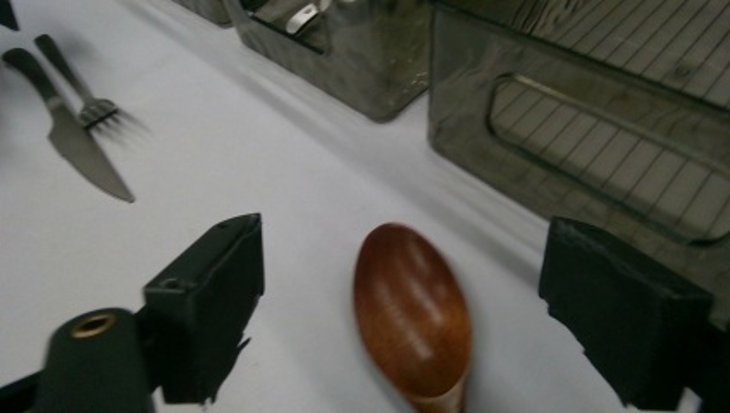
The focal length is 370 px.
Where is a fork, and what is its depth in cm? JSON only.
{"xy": [100, 109], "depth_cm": 25.1}
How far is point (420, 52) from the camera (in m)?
0.19
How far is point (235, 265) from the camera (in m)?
0.08
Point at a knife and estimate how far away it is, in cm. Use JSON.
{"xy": [74, 143], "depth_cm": 23.4}
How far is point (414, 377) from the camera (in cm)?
12.5
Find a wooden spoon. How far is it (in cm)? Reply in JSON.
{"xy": [412, 314], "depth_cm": 13.3}
